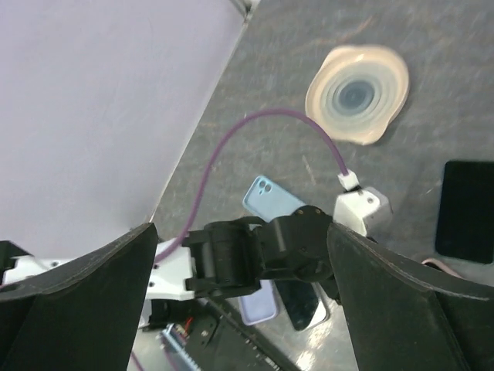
quick check: the dark phone at [465, 220] left or right of the tool tip
right
Tell me whether the jaws would still fall short of the dark phone at [465, 220] once pushed 0.23 metres along their axis. Reply YES or NO.
NO
